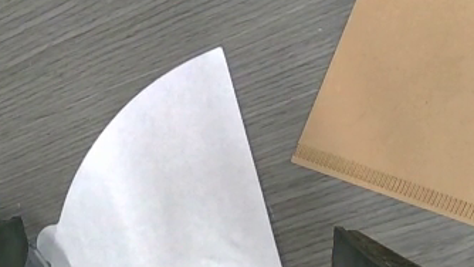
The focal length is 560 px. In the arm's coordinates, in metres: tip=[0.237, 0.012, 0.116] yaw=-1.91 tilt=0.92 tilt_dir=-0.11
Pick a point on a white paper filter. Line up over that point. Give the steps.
White paper filter: at (162, 239)
Going straight down, the gripper lands at: (245, 218)
Offset right in the image ~ -0.039 m
Offset up in the image ~ -0.010 m
Image right, in the arm's axes = (cos(yaw), sin(yaw)) = (cos(-1.91), sin(-1.91)) = (-0.333, -0.943)
Image up, in the arm's axes = (-sin(yaw), cos(yaw)) = (0.943, -0.333)
Move = offset right * image right + offset up * image up = -0.039 * (-0.333, -0.943) + (-0.010) * (0.943, -0.333) = (0.004, 0.040) m
Target = tip + move = (0.237, 0.012) + (0.004, 0.040) = (0.241, 0.052) m
Length of the move = sqrt(0.004**2 + 0.040**2) = 0.040 m
Already lined up (within 0.02 m)? 0.040 >= 0.02, so no
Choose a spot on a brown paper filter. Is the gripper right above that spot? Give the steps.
Brown paper filter: at (453, 111)
Going straight down, the gripper lands at: (245, 218)
Offset right in the image ~ 0.086 m
Offset up in the image ~ 0.045 m
Image right, in the arm's axes = (cos(yaw), sin(yaw)) = (cos(-1.91), sin(-1.91)) = (-0.333, -0.943)
Image up, in the arm's axes = (-sin(yaw), cos(yaw)) = (0.943, -0.333)
Move = offset right * image right + offset up * image up = 0.086 * (-0.333, -0.943) + 0.045 * (0.943, -0.333) = (0.014, -0.096) m
Target = tip + move = (0.237, 0.012) + (0.014, -0.096) = (0.251, -0.084) m
Length of the move = sqrt(0.014**2 + (-0.096)**2) = 0.097 m
Lined up (within 0.02 m)? 0.097 >= 0.02, so no
